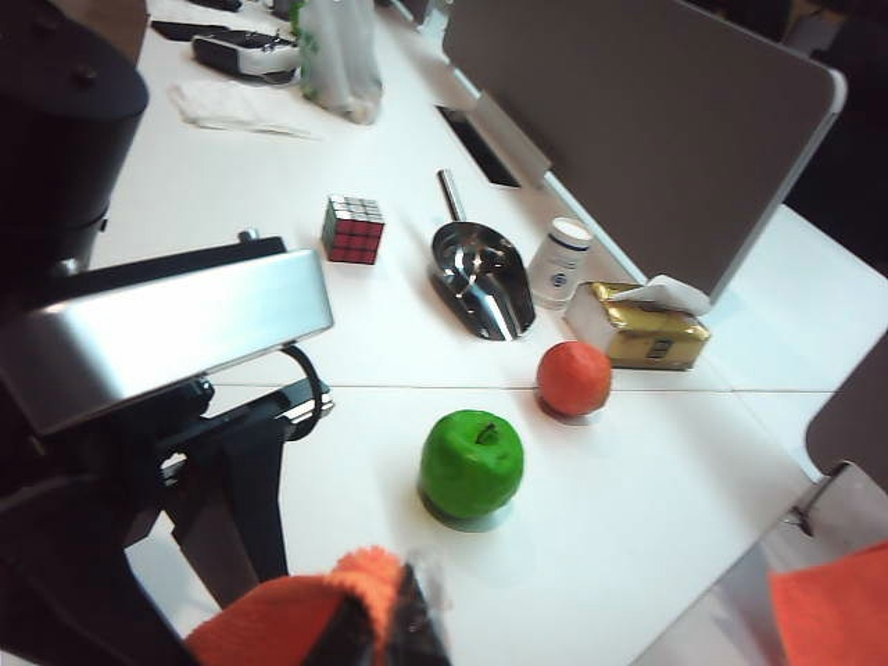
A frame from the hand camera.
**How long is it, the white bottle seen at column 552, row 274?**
4.6in

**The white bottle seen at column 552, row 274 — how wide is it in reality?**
2.2in

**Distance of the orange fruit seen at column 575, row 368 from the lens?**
23.5in

